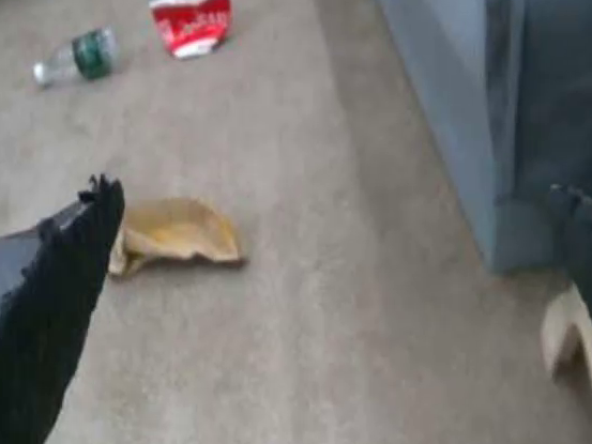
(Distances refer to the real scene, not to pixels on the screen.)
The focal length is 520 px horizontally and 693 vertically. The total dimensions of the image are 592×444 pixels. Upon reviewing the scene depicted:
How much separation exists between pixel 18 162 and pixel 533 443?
2.806 ft

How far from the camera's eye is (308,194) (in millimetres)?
752

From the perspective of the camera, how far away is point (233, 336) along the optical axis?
619 millimetres

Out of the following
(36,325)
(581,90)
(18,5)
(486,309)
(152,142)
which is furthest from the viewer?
(18,5)

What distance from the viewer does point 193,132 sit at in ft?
2.92

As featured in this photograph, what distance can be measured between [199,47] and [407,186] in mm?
527

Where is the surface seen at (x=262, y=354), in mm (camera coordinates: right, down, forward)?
(-38, 113, 599)

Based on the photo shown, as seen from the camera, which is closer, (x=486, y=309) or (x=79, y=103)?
(x=486, y=309)

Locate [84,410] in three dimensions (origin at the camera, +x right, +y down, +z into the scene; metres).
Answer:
(-0.236, 0.158, 0.585)

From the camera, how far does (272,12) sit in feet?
3.68

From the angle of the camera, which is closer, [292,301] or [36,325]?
[36,325]

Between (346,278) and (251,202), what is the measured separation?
0.18 meters

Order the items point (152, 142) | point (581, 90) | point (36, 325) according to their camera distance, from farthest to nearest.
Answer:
point (152, 142) → point (581, 90) → point (36, 325)

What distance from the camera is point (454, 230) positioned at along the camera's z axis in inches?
26.53

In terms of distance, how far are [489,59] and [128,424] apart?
455 mm

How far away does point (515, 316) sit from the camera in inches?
23.03

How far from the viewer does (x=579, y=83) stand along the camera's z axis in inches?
17.10

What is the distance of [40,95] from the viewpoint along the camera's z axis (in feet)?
3.43

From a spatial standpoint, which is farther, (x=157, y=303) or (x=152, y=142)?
(x=152, y=142)

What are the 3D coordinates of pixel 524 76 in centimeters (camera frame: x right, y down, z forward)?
(19.0, -9.1, 43.1)

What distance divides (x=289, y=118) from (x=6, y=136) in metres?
0.54

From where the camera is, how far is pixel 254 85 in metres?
0.96

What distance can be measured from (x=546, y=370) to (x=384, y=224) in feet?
0.78
